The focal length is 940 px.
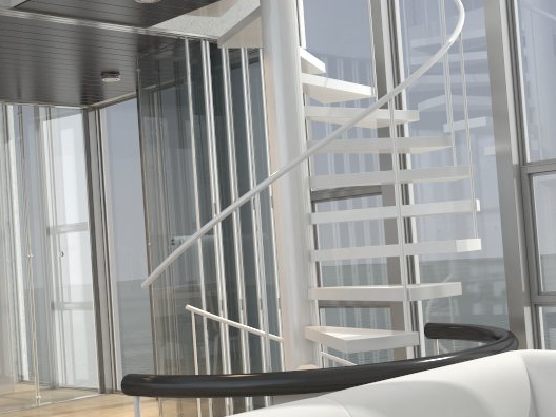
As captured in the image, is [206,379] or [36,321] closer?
[206,379]

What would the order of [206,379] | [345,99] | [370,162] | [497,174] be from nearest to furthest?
[206,379]
[497,174]
[345,99]
[370,162]

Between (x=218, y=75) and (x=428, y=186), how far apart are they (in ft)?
5.43

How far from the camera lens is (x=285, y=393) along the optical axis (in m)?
3.92

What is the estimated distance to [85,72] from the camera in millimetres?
7300

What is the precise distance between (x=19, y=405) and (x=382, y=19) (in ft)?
15.1

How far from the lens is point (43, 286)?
840cm

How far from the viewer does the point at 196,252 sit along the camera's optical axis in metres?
6.24

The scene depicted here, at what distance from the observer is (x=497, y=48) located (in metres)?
5.53

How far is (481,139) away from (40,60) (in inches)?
126

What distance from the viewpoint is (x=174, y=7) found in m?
5.60

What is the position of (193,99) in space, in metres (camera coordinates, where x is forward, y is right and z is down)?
(6.43, -0.58, -0.74)

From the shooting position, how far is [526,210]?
549 centimetres

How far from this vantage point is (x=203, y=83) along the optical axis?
20.9 ft

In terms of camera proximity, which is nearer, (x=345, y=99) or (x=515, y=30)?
(x=515, y=30)

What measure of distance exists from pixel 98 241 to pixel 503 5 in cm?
471

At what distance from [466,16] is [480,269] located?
5.20ft

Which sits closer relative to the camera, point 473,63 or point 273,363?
point 473,63

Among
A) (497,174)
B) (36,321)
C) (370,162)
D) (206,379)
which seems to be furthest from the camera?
(36,321)

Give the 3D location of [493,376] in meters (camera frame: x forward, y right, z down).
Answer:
(3.58, 0.83, 0.65)

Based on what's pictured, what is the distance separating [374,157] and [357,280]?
869 millimetres

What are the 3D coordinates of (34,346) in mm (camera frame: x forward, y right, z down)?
(8277, -2134, 1212)

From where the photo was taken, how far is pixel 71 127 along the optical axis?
28.7 feet
